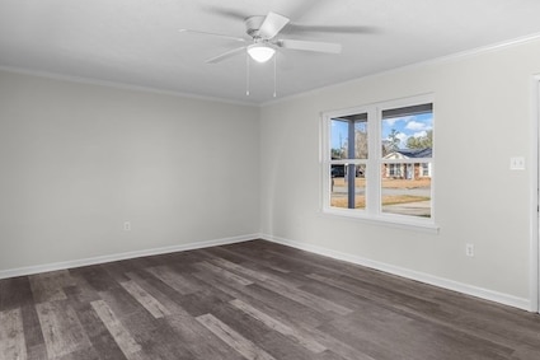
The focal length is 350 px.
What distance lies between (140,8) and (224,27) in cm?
65

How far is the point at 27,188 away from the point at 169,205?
177cm

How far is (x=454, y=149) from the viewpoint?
363cm

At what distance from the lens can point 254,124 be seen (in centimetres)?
642

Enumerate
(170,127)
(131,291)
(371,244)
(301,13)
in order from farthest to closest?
(170,127), (371,244), (131,291), (301,13)

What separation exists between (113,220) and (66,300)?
1614mm

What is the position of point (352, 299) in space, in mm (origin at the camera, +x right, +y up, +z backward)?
(831, -1191, -3421)

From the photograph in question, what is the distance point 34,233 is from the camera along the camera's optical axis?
4.55 metres

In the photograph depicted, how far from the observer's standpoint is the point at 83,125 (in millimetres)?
4839

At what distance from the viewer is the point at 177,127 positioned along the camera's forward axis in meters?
5.57

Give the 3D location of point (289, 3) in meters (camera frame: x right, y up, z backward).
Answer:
(0.15, 1.28, -2.55)

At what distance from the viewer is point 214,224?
19.6 feet

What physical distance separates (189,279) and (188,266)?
1.78ft

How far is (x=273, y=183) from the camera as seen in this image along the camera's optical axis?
618 cm

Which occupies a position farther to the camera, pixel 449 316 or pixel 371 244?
pixel 371 244

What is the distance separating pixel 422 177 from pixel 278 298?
217 cm

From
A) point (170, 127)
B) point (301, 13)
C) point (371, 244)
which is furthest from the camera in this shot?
point (170, 127)

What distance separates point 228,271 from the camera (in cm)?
446

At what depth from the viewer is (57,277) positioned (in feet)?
14.2

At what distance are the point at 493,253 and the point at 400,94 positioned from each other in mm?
2035

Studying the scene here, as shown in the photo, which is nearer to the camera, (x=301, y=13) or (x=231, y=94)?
(x=301, y=13)

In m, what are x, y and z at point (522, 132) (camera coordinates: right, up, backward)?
(2.35, 0.43, -3.09)
